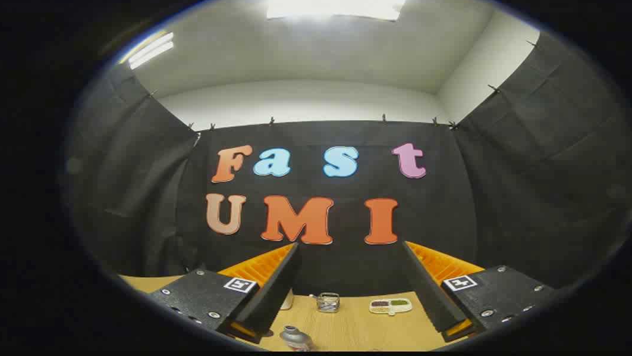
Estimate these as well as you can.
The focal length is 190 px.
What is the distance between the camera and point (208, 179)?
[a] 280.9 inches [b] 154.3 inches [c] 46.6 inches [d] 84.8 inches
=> c
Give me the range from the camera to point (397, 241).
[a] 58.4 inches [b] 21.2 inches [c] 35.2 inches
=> c
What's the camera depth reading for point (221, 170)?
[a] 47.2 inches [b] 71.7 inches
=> a
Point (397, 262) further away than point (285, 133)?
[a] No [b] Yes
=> a
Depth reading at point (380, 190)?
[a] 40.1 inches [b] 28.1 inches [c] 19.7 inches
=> a
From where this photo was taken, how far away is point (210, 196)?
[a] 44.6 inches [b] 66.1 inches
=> a
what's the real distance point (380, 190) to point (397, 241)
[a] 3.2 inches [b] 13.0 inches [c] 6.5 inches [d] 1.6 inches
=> b
